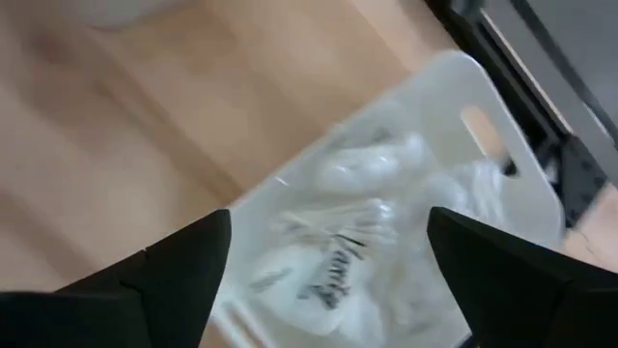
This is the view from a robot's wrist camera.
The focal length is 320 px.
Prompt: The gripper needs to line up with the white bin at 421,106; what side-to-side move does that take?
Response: Right: 7.2 cm.

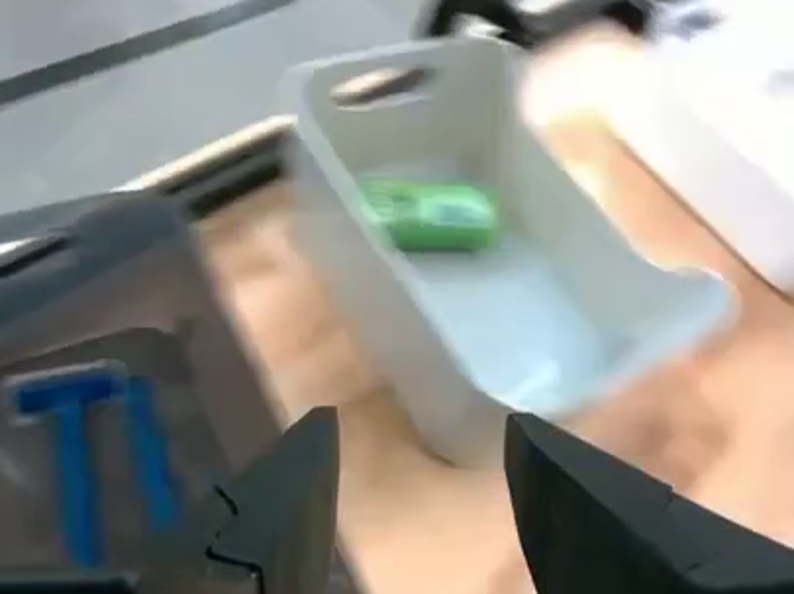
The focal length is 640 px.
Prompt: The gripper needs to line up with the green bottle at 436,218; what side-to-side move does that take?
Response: Right: 2.7 cm.

